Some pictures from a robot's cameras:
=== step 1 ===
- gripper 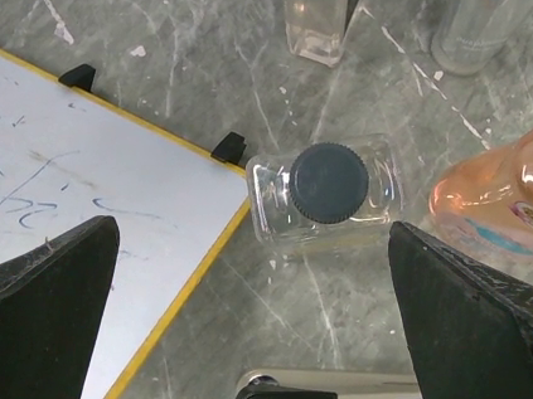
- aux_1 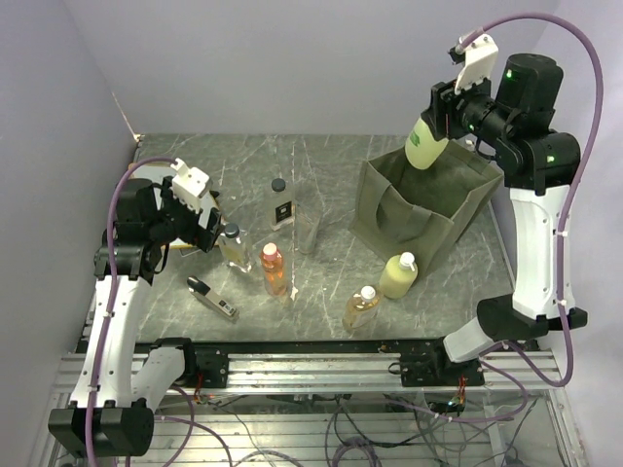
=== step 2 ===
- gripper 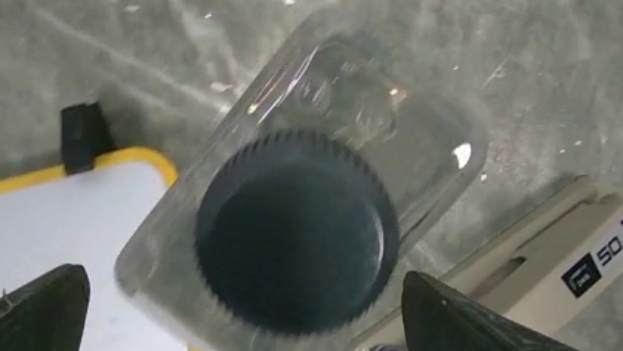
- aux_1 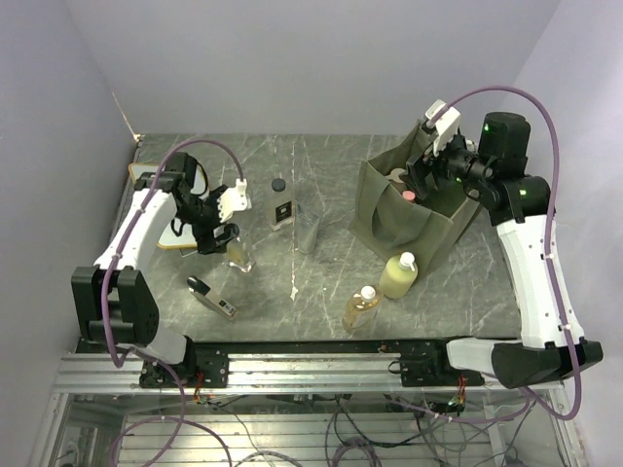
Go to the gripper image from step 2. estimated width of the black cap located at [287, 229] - 3.5 centimetres
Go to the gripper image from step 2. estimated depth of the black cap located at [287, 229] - 9.6 centimetres
